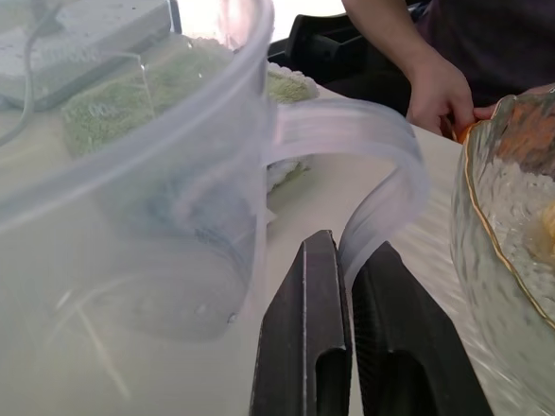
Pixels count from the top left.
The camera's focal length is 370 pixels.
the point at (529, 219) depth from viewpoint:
17.9 cm
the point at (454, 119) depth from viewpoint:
49.9 cm
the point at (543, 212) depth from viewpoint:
17.7 cm
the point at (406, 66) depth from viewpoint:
54.7 cm
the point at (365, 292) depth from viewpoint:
6.9 cm
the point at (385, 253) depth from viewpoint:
7.4 cm
